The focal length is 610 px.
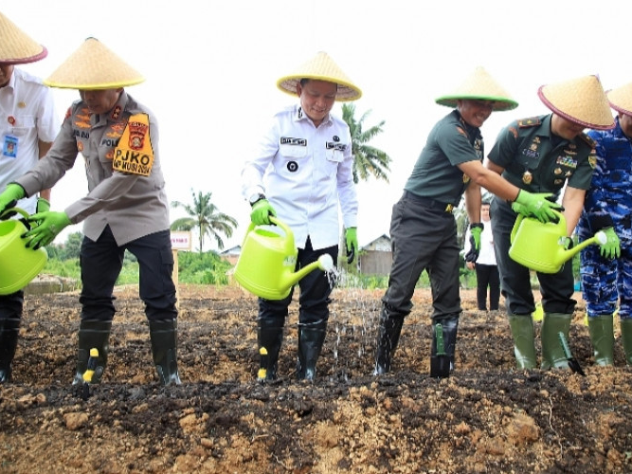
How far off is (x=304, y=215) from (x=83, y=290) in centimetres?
114

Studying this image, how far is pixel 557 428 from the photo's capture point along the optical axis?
2156 millimetres

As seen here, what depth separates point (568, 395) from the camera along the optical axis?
237cm

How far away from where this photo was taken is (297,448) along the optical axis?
199 cm

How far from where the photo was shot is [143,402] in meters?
2.26

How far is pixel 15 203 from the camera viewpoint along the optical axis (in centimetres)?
284

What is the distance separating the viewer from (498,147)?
3265 millimetres

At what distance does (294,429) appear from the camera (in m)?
2.07

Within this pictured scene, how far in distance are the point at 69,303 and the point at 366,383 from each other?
274 inches

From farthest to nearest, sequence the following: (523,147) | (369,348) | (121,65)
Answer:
(369,348), (523,147), (121,65)

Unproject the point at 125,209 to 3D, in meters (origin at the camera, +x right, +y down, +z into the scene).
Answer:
(-0.89, -0.13, 2.89)

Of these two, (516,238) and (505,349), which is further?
(505,349)

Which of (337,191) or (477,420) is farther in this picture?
(337,191)

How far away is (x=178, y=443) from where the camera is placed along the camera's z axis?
2001 mm

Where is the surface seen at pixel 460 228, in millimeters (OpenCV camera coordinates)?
(8040, -450, 34226)

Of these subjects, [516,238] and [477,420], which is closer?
[477,420]

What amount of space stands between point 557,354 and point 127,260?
84.6 ft

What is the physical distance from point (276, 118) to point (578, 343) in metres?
2.54

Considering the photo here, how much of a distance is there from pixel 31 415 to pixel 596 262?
2.93 metres

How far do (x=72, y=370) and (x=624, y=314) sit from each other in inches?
126

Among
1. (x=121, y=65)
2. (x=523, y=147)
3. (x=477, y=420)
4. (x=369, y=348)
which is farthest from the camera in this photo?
(x=369, y=348)

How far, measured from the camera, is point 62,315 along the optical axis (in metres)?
6.55

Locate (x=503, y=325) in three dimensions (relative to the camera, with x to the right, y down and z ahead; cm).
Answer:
(154, 73, 502)
